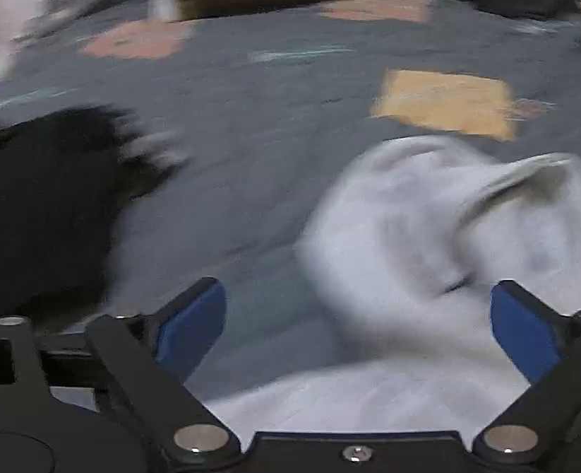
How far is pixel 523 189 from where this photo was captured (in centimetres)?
38.3

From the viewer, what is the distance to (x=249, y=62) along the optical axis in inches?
34.90

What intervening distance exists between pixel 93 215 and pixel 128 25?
0.83 metres

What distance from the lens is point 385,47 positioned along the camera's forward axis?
88.6cm

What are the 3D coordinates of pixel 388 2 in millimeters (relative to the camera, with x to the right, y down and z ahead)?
(220, -536, 1118)

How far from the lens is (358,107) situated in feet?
2.33

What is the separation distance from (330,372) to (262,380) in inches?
2.17

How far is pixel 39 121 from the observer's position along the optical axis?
55.0 cm

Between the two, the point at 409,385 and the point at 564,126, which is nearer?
the point at 409,385

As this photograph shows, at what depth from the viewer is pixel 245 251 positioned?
0.50m

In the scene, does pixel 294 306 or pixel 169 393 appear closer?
pixel 169 393

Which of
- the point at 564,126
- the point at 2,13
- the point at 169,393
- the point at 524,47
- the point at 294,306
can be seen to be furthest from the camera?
the point at 2,13

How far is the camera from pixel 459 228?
388 millimetres

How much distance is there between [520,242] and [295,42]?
0.71 metres

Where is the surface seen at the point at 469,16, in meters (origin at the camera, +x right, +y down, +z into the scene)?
(0.378, -0.464, 1.009)

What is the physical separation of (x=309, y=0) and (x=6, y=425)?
4.010 feet

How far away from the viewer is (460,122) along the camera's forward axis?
0.66 meters

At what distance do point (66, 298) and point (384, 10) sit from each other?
926 millimetres

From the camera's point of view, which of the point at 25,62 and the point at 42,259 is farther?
the point at 25,62

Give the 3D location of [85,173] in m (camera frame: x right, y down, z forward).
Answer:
(-0.216, -0.059, 0.523)

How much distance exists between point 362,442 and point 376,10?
1.15m

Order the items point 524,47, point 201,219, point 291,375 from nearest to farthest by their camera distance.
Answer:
point 291,375
point 201,219
point 524,47

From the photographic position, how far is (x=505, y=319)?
5.13 inches
